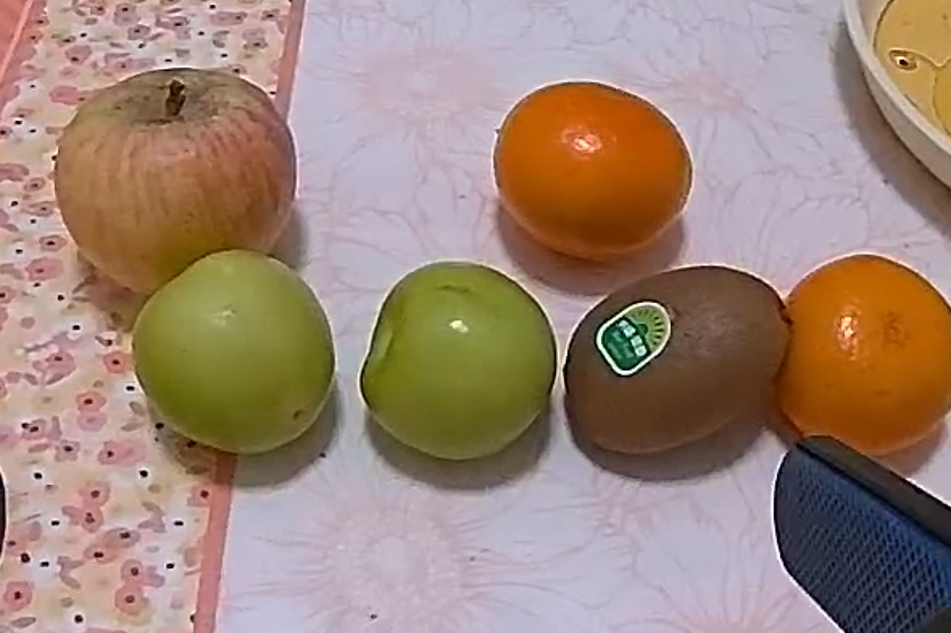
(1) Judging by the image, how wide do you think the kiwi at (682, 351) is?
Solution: 0.064m.
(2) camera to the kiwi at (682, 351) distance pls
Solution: 0.312m.
